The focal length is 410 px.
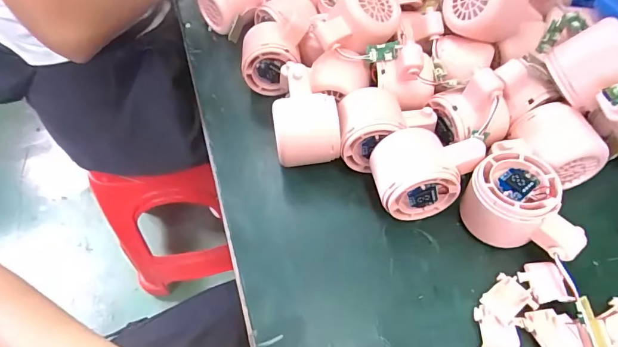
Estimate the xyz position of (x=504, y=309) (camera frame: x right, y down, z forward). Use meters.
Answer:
(0.132, 0.092, 0.275)

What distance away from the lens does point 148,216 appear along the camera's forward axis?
125.5 centimetres

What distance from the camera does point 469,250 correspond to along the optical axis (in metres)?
0.31

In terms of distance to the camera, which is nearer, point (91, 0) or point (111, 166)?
point (91, 0)

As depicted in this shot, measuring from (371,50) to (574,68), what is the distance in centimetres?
15.9

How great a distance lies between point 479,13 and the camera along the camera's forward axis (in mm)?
352

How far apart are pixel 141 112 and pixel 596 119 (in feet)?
1.85

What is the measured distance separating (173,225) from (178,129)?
0.70 m

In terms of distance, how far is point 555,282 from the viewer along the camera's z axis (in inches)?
11.04

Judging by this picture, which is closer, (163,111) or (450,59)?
(450,59)

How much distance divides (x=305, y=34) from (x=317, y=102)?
10.0 centimetres

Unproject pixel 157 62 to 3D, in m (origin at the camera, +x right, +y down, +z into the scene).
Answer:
(-0.218, -0.159, 0.587)

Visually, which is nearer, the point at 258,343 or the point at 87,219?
the point at 258,343

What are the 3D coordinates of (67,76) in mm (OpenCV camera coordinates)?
(-354, -142, 597)

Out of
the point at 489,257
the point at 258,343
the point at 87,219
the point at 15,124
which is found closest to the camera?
the point at 258,343

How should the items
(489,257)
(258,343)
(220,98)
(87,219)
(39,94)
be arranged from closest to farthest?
(258,343)
(489,257)
(220,98)
(39,94)
(87,219)

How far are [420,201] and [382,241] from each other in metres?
0.04

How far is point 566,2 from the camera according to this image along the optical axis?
1.373 feet

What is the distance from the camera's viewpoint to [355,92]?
345 mm

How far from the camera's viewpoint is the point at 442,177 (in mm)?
289

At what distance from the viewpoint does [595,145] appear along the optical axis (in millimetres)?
300

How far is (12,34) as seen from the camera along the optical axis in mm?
527

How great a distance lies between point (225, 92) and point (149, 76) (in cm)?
22.1
